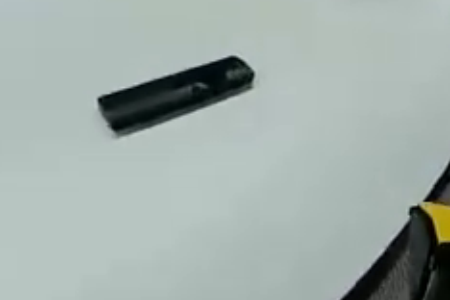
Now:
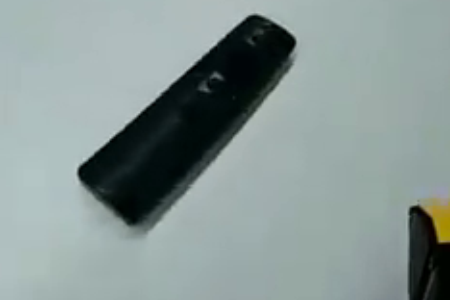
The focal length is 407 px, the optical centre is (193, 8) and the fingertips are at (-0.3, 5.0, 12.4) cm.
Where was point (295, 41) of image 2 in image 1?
[254, 77]
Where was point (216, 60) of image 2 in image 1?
[199, 72]
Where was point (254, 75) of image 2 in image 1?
[218, 86]
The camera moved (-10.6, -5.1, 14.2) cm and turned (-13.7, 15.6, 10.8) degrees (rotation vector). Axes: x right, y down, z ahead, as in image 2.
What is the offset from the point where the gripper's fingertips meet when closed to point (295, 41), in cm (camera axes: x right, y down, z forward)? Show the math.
Match in image 1: (254, 77)
Lens distortion: small
Without the rotation = (254, 77) rotated by (13.7, -15.6, -10.8) degrees = (145, -23)
Shift in x = 145 − 295 = -150 px
Pixels from centre = 145 − 193 = -48 px
Depth = (focal length × move right − pixels from centre × move ahead) ÷ shift = (407 × (-10.6) − (-48) × 14.2) ÷ (-150) = (-4314.2 − (-681.6)) ÷ (-150) = -3632.6 ÷ (-150) = 24.2 cm
Right of the camera = (x − centre x) × depth ÷ focal length = (295 − 193) × 24.2 ÷ 407 = 6.1 cm
Down from the camera = (y − centre y) × depth ÷ focal length = (41 − 8) × 24.2 ÷ 407 = 2.0 cm
From the fingertips = (right, down, depth) − fingertips = (6.1, 2.0, 24.2) − (-0.3, 5.0, 12.4) = (6.4, -3.0, 11.8) cm
If I closed now, would that point be between the fingertips? no
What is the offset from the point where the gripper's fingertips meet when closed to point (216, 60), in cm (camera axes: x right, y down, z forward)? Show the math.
Match in image 1: (199, 72)
Lens distortion: small
Without the rotation = (199, 72) rotated by (13.7, -15.6, -10.8) degrees = (89, -17)
Shift in x = 89 − 216 = -127 px
Pixels from centre = 89 − 193 = -104 px
Depth = (focal length × move right − pixels from centre × move ahead) ÷ shift = (407 × (-10.6) − (-104) × 14.2) ÷ (-127) = (-4314.2 − (-1476.8)) ÷ (-127) = -2837.4 ÷ (-127) = 22.3 cm
Right of the camera = (x − centre x) × depth ÷ focal length = (216 − 193) × 22.3 ÷ 407 = 1.3 cm
Down from the camera = (y − centre y) × depth ÷ focal length = (60 − 8) × 22.3 ÷ 407 = 2.8 cm
From the fingertips = (right, down, depth) − fingertips = (1.3, 2.8, 22.3) − (-0.3, 5.0, 12.4) = (1.6, -2.2, 9.9) cm
If I closed now, would that point be between the fingertips? no
